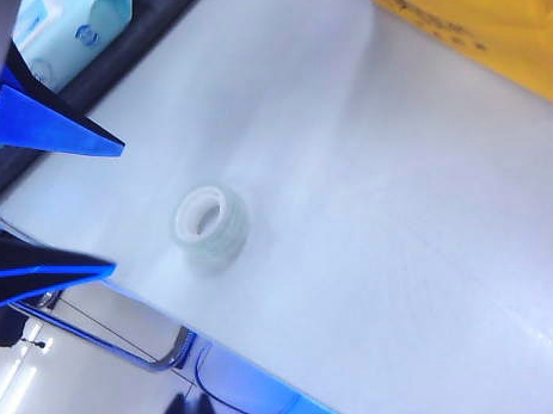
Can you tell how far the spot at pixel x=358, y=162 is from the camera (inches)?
11.6 in.
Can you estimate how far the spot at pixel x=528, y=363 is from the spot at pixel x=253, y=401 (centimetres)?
Approximately 98.0 cm.
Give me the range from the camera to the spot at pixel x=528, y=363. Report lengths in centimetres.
21.4 cm.
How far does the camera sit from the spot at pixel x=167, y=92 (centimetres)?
Approximately 42.0 cm.
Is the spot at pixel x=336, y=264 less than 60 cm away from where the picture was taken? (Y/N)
Y.
